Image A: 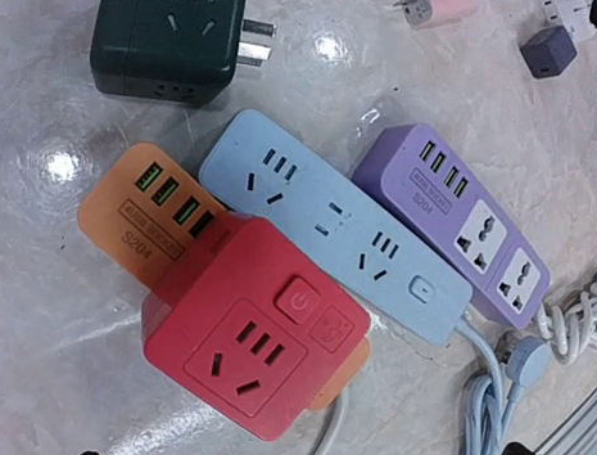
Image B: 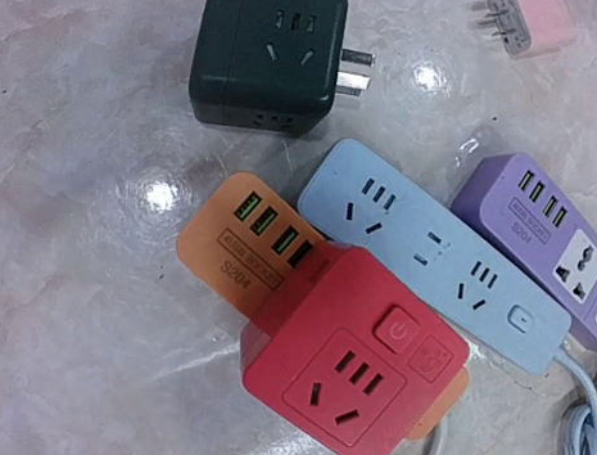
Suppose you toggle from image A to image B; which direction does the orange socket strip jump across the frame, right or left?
right
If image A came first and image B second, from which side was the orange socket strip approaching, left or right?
left
